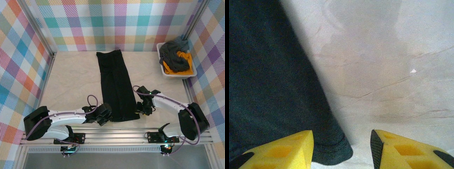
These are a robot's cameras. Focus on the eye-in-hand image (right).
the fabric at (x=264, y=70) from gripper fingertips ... 7.5 centimeters
